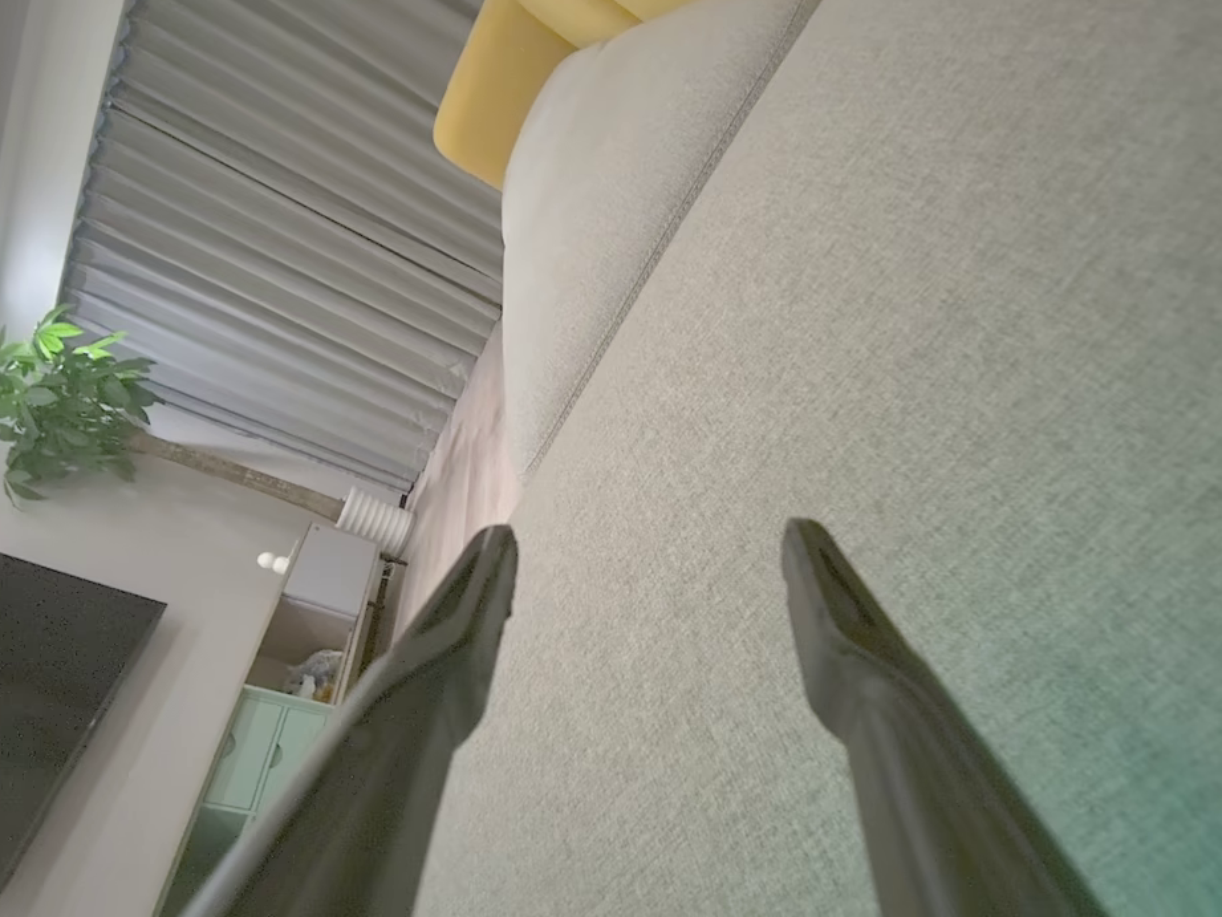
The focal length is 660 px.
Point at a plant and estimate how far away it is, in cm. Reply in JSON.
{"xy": [63, 401], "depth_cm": 276.5}
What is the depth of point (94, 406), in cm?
289.2
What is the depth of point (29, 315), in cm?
335.8
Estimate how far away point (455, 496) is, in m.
2.887
